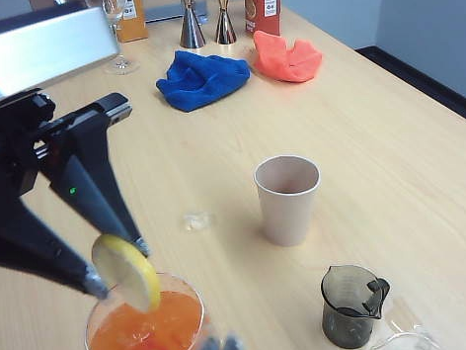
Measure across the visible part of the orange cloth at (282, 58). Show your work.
Actual size: about 13.4 cm
Edges: (256, 53), (319, 66)
Apparent size = sqrt((319 - 256)^2 + (66 - 53)^2) = 64 px
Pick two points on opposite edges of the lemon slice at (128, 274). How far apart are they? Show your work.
Actual size: about 5.2 cm
Edges: (97, 238), (156, 306)
Apparent size = sqrt((156 - 97)^2 + (306 - 238)^2) = 90 px
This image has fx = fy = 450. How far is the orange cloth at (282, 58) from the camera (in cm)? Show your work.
Depth = focal length * actual size / apparent size = 450 * 13.4 / 64 = 94.2 cm
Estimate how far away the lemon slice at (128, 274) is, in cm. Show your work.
Depth = focal length * actual size / apparent size = 450 * 5.2 / 90 = 26.0 cm
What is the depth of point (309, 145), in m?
0.717
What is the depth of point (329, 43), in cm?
103.8
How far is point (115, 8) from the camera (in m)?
1.000
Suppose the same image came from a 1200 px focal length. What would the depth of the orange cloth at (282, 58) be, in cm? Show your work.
Depth = focal length * actual size / apparent size = 1200 * 13.4 / 64 = 251.2 cm
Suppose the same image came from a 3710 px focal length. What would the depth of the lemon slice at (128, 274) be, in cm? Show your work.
Depth = focal length * actual size / apparent size = 3710 * 5.2 / 90 = 214.4 cm
